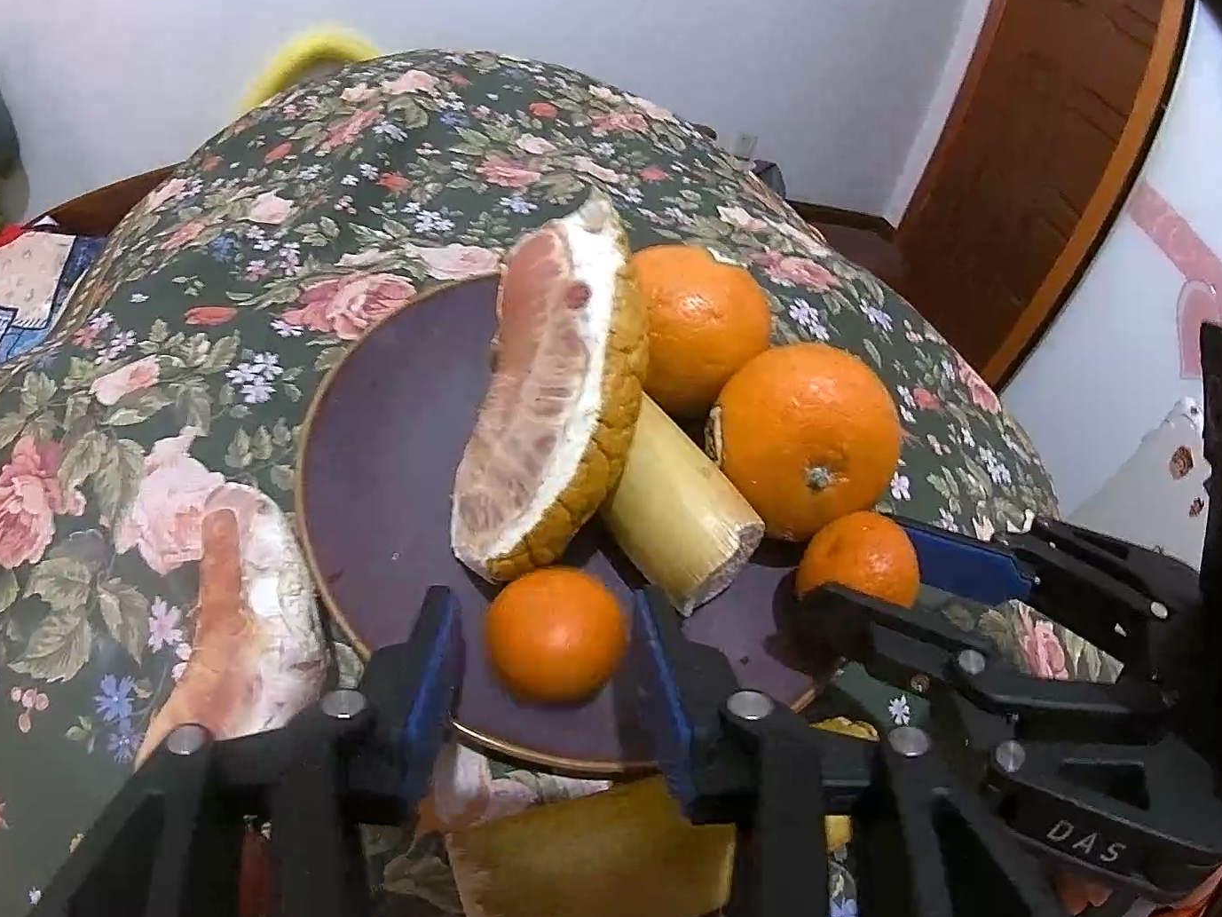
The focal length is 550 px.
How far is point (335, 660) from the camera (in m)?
0.136
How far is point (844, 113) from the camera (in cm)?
141.2
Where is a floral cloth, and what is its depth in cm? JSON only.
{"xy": [521, 145], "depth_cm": 40.9}
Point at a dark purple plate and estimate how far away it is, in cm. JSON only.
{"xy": [393, 414], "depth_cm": 17.8}
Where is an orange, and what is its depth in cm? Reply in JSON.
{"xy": [555, 629], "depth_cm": 12.1}
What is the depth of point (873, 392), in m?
0.140
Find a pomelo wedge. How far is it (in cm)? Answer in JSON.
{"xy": [546, 454], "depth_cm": 13.3}
